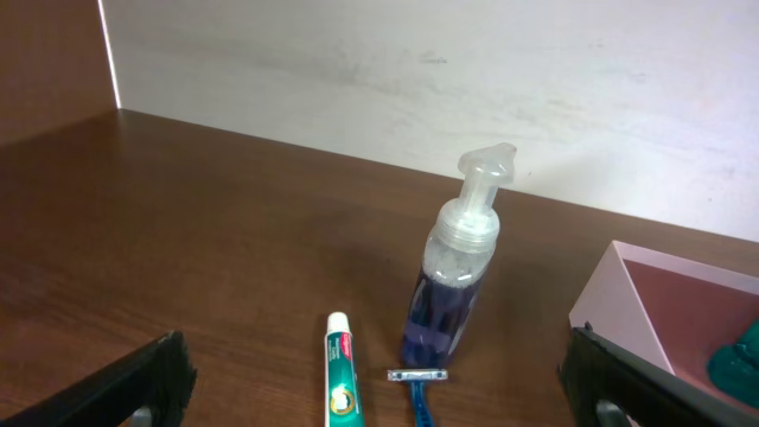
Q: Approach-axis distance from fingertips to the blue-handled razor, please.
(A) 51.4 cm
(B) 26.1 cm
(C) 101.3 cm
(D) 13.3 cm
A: (D)
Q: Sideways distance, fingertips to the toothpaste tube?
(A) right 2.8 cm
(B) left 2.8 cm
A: (B)
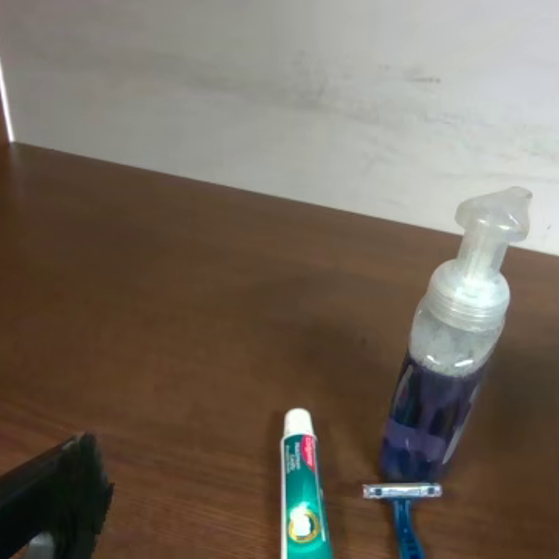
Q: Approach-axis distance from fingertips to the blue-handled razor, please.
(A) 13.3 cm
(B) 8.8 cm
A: (A)
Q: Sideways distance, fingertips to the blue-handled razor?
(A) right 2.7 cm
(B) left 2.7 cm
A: (A)
